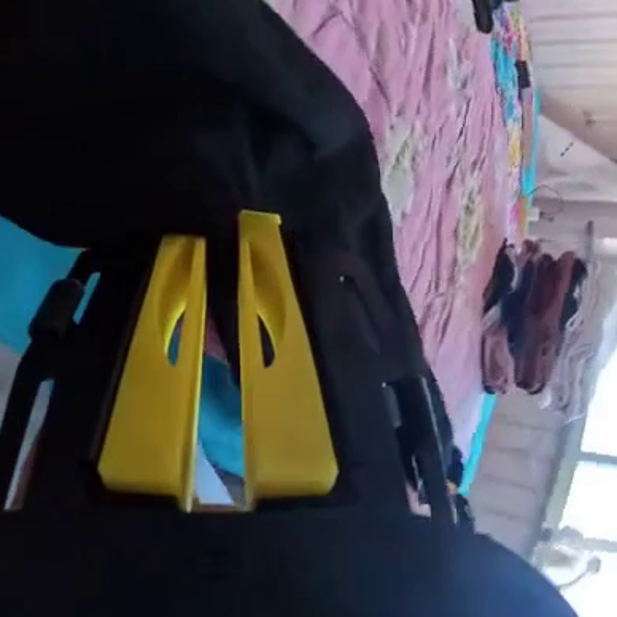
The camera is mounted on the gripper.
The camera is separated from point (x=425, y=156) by 46.5 centimetres.
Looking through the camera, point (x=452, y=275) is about 66.5 centimetres away.
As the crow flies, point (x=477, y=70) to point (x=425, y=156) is 35.8 centimetres.
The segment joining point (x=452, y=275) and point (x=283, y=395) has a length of 62.9 centimetres.
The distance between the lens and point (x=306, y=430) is 7.4 centimetres.
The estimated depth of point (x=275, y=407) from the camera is 7.7 centimetres.
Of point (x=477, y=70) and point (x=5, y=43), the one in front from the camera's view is point (x=5, y=43).
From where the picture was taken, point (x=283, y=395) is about 7.9 centimetres away.
